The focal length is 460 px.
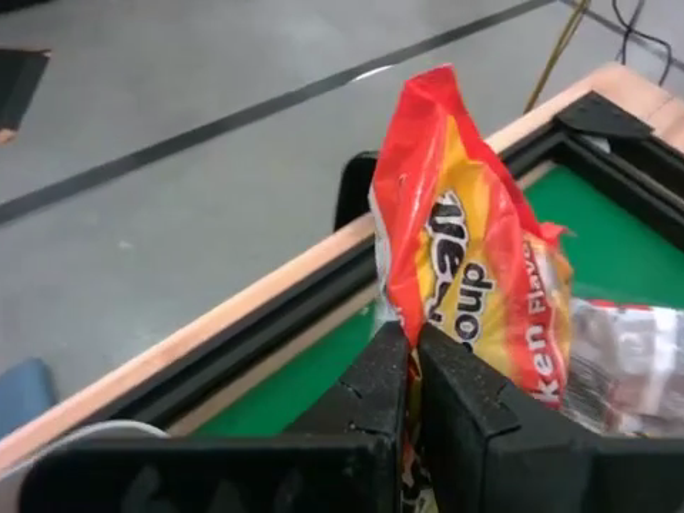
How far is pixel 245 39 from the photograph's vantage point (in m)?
1.868

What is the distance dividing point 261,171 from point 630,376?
4.499 feet

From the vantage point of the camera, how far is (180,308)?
1177mm

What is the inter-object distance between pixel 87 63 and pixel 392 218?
1.964 meters

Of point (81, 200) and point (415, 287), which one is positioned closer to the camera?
point (415, 287)

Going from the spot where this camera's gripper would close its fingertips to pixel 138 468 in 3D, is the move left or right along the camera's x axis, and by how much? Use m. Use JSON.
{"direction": "left", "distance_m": 0.032}

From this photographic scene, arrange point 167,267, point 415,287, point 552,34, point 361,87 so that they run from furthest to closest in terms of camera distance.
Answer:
1. point 552,34
2. point 361,87
3. point 167,267
4. point 415,287

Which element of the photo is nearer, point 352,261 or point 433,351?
point 433,351

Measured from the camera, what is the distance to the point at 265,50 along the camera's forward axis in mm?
1835

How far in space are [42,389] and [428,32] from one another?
75.34 inches

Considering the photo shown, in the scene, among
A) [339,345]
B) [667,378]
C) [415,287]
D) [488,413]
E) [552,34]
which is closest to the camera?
[488,413]

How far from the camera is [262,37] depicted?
188.5 cm

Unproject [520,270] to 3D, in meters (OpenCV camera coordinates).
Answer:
(0.046, 0.003, 0.116)

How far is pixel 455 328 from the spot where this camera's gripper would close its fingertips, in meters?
0.011

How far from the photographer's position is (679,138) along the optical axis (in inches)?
14.76

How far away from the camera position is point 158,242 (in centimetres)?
128.4

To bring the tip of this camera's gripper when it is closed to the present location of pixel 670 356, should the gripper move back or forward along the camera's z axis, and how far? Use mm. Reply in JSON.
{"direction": "forward", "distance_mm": 67}

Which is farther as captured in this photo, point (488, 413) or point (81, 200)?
point (81, 200)

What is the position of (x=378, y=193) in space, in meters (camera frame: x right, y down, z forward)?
(0.010, -0.017, 0.124)

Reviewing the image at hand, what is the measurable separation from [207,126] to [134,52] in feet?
1.671

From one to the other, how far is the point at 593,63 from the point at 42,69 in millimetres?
2218

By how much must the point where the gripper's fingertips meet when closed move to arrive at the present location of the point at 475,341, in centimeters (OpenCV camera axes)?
(1.6, 0.1, 0.2)

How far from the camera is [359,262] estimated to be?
267 mm

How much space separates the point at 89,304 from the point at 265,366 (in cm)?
109.9

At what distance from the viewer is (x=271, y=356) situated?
0.794 feet

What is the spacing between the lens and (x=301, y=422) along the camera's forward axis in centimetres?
6.3

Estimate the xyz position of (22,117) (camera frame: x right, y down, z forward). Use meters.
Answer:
(-1.023, -0.445, 1.528)
